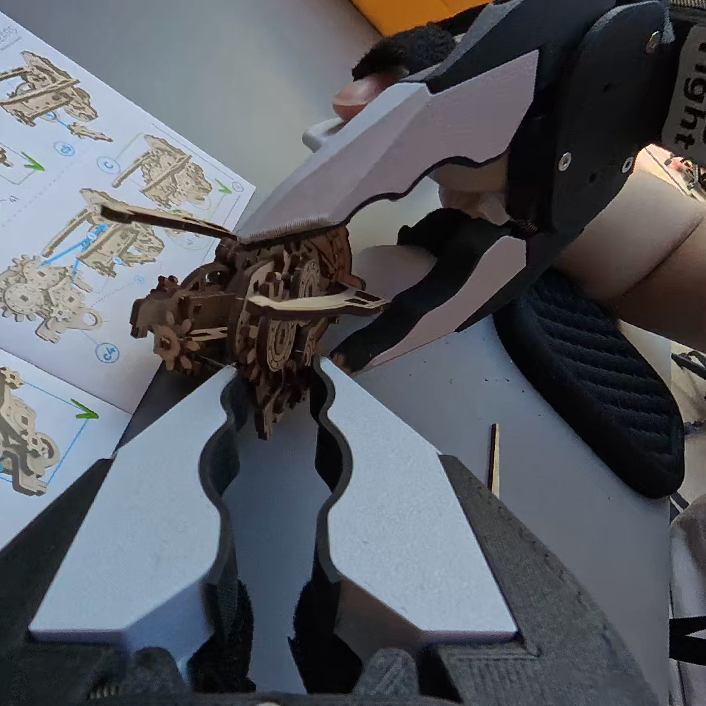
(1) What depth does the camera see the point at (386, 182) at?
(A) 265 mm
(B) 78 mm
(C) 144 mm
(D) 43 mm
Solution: (C)
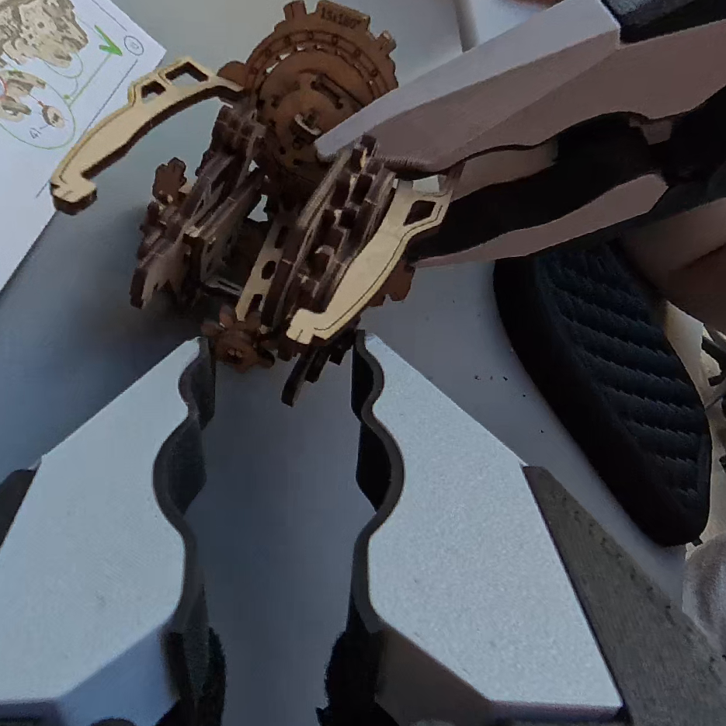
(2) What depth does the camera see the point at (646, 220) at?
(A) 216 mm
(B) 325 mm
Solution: (A)
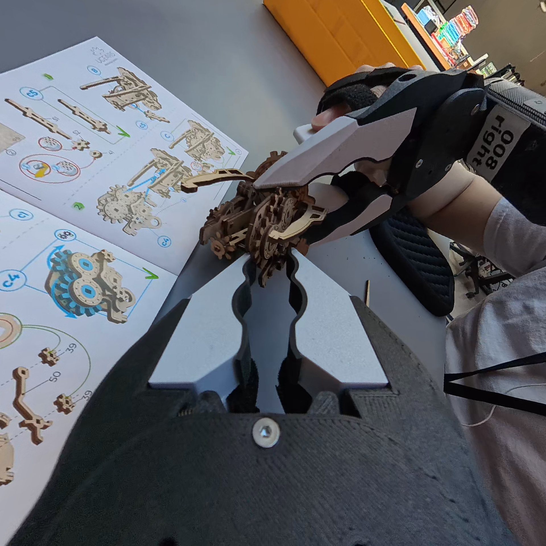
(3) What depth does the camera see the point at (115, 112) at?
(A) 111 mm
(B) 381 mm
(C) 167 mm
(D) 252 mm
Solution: (C)
